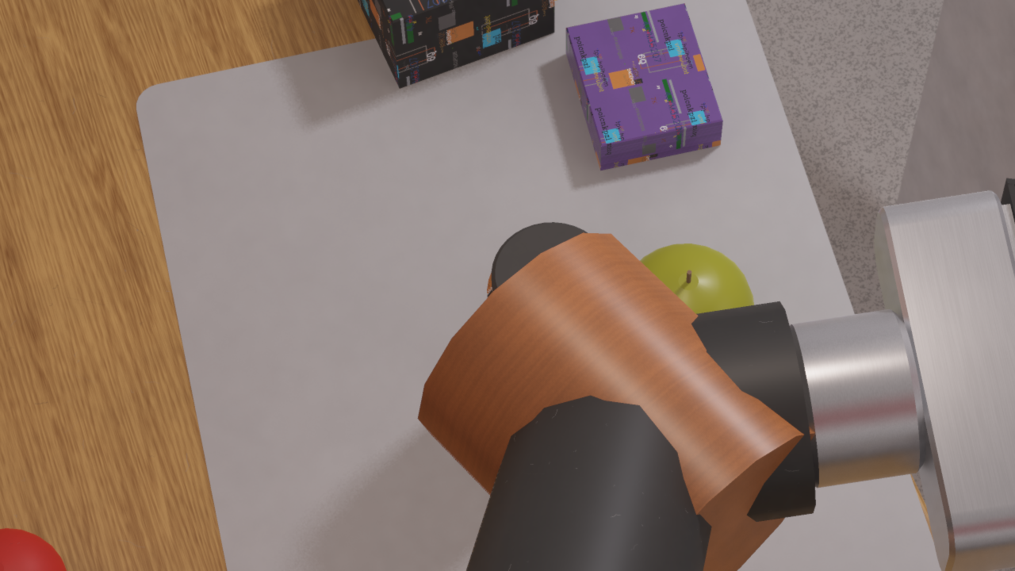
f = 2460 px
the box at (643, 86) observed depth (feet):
4.6
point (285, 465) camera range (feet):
4.4
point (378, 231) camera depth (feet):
4.6
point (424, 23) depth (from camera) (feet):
4.6
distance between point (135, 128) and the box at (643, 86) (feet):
1.0
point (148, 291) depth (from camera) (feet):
4.6
